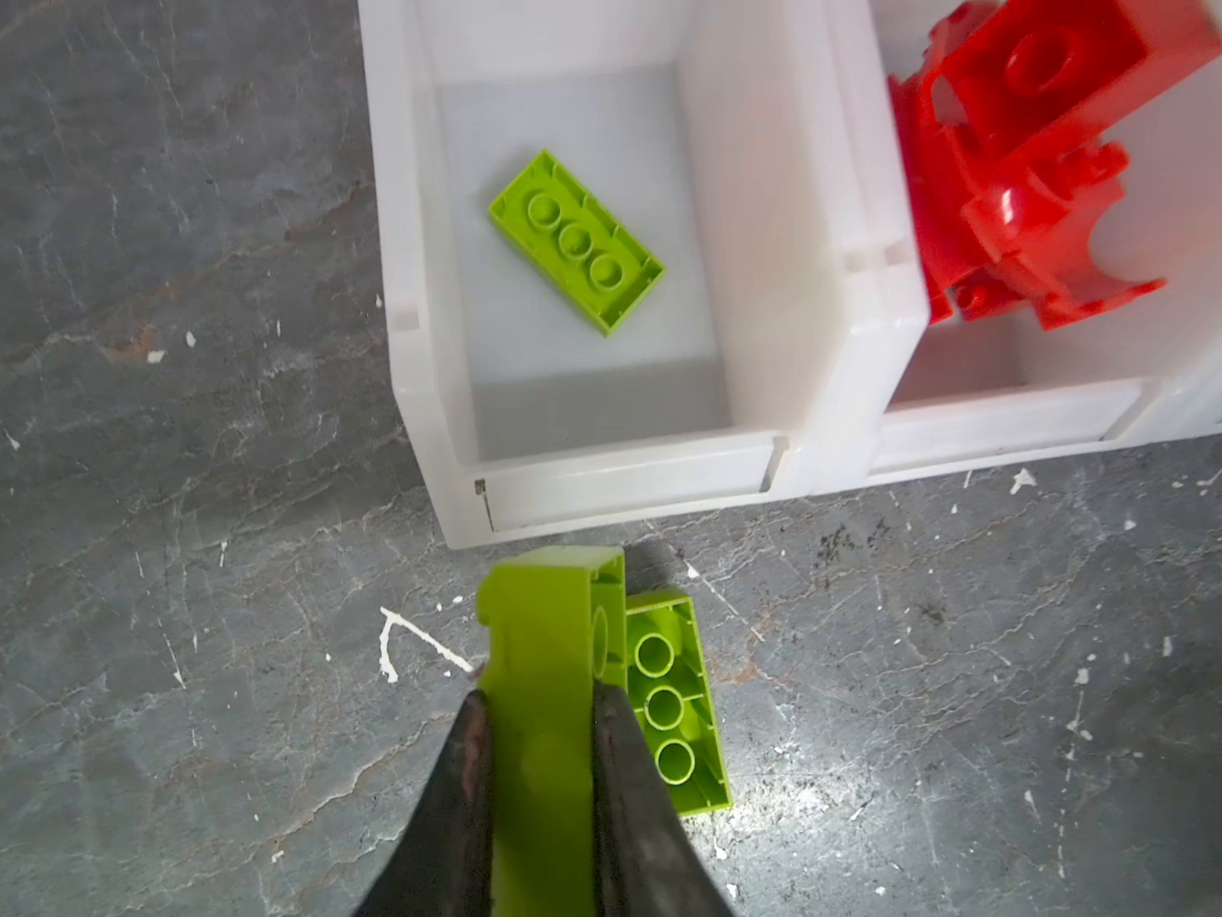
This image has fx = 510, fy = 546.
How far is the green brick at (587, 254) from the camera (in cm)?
18.7
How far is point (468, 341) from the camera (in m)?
0.200
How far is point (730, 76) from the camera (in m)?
0.166
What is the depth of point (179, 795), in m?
0.183
